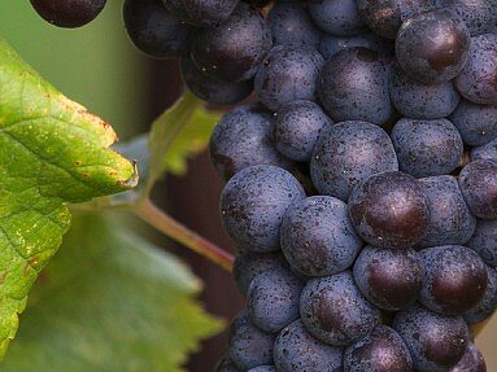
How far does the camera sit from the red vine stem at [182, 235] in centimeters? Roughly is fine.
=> 49 cm
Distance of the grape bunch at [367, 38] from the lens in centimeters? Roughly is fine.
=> 42 cm
